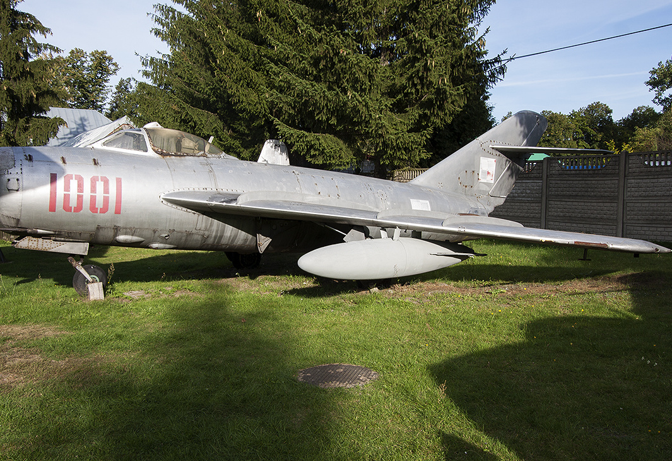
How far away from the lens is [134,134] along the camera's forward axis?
754 cm

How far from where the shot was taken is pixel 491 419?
150 inches

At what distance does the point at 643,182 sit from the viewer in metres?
13.8

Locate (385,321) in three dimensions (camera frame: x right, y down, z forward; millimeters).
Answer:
(707, 1314, 6537)

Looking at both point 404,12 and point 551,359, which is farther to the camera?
point 404,12

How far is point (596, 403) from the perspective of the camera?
4109 mm

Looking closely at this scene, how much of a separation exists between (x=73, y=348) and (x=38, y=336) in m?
0.82

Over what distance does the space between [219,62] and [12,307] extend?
1228 cm

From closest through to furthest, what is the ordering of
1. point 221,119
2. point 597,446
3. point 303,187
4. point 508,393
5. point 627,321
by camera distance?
point 597,446
point 508,393
point 627,321
point 303,187
point 221,119

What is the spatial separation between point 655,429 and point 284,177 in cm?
650

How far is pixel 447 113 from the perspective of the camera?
1546 centimetres

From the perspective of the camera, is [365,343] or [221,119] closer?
[365,343]

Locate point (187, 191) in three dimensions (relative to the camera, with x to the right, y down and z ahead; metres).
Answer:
(-2.48, -0.65, 7.39)

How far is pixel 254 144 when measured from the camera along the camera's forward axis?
19.6 m

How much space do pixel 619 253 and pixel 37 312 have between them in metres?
14.0

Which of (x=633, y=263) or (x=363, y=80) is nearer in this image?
(x=633, y=263)

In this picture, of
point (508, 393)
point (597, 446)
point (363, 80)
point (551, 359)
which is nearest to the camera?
point (597, 446)

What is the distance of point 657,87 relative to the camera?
2021 inches

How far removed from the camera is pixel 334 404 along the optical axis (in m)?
4.02

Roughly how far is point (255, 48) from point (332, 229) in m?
10.9

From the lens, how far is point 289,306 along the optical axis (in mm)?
7308

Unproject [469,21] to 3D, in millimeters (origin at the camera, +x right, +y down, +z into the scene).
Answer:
(4669, -7317, 15673)

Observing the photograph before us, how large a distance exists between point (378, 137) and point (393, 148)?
648mm
